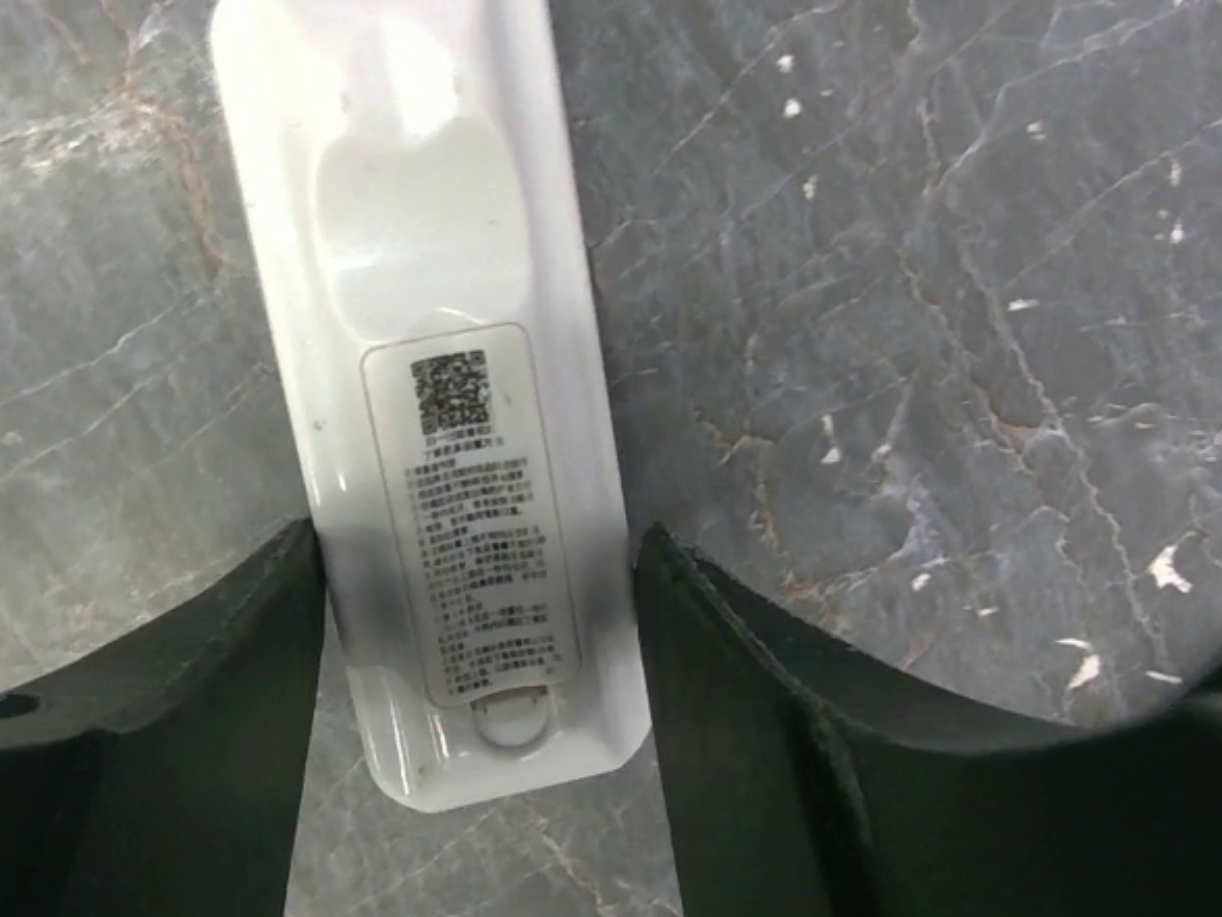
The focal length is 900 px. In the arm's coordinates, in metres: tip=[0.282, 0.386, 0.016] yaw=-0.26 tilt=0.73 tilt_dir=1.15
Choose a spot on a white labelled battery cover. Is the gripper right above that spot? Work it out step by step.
White labelled battery cover: at (383, 46)
Going straight down, the gripper lands at: (482, 536)
Offset right in the picture ≈ -0.015 m
Offset up in the picture ≈ 0.074 m
Picture right, in the arm's axes = (cos(yaw), sin(yaw)) = (cos(-0.26), sin(-0.26)) = (0.966, -0.257)
Picture up, in the arm's axes = (-sin(yaw), cos(yaw)) = (0.257, 0.966)
Move = offset right × picture right + offset up × picture up = -0.015 × (0.966, -0.257) + 0.074 × (0.257, 0.966) = (0.005, 0.075) m
Target = tip + move = (0.282, 0.386) + (0.005, 0.075) = (0.287, 0.461) m
Length of the move = √(0.005² + 0.075²) = 0.075 m
Lined up (within 0.02 m)? 0.075 ≥ 0.02, so no
